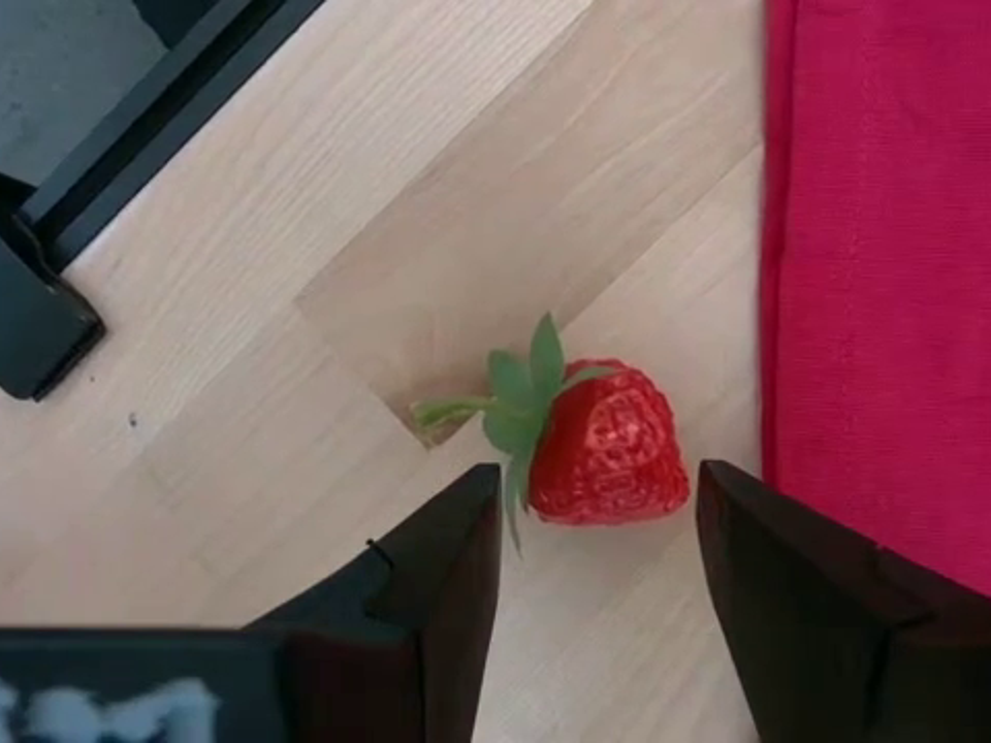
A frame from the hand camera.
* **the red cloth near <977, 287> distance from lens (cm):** 12.9
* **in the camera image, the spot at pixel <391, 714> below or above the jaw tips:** below
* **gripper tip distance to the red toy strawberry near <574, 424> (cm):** 1.1
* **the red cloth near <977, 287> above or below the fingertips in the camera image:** above
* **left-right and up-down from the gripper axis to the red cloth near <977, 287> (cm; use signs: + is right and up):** 7.6, 2.6
